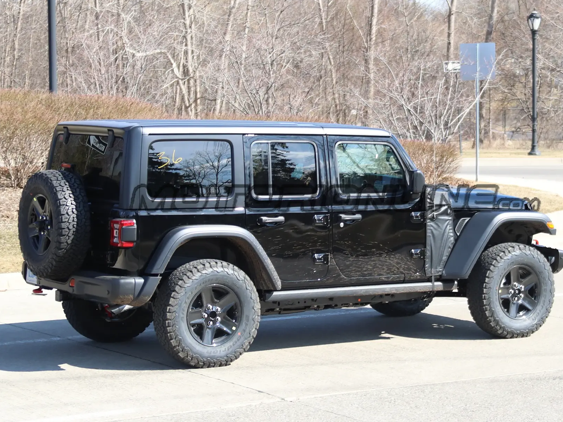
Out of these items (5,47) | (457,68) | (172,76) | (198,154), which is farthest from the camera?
(5,47)

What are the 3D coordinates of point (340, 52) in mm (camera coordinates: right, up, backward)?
(2729, 7376, -40567)

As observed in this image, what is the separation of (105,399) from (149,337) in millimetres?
2171

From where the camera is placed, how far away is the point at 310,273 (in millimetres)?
7070

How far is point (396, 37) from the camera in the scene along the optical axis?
148ft

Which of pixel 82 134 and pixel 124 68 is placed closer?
pixel 82 134

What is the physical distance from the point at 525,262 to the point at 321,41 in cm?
2636

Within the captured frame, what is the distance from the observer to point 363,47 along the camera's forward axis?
4065 cm

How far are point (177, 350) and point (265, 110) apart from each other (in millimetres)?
17846

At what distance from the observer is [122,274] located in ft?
21.2

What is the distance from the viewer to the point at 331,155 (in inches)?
284

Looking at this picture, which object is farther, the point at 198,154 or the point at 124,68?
the point at 124,68

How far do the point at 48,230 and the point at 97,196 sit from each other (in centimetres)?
44

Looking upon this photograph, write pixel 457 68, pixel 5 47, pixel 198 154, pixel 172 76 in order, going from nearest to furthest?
pixel 198 154 < pixel 457 68 < pixel 172 76 < pixel 5 47

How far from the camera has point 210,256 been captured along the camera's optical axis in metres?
6.93

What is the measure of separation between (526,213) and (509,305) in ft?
2.83

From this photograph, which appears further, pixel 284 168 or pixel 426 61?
pixel 426 61

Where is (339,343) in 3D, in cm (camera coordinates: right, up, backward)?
(52, -119, -783)

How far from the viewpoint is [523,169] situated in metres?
31.8

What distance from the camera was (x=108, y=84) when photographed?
74.4 feet

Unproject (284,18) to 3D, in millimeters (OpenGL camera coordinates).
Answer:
(131, 7236, -32752)

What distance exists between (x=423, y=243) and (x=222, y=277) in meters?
1.89

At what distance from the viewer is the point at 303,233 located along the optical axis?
7.02 meters
